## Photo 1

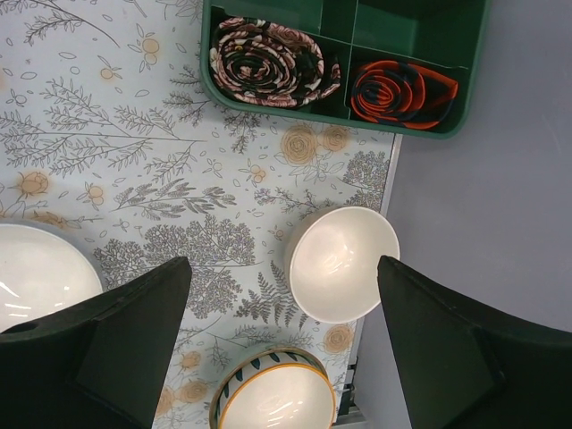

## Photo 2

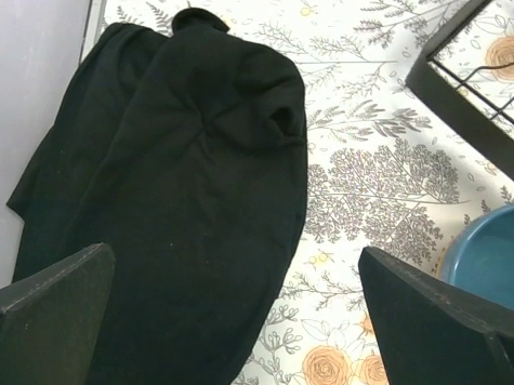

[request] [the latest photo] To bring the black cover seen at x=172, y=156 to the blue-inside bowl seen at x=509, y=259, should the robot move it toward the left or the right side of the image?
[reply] Right.
